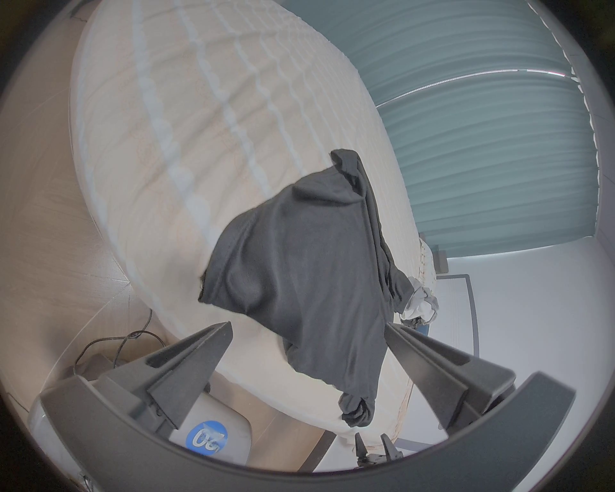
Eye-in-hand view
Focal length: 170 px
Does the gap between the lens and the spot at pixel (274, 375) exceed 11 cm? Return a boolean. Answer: true
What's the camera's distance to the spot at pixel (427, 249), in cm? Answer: roughly 125.9 cm
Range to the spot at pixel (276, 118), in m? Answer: roughly 0.187 m
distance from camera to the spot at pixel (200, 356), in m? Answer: roughly 0.060 m
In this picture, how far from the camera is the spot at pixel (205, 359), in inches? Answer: roughly 2.5 in
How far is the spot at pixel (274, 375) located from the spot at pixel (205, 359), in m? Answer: roughly 0.124 m
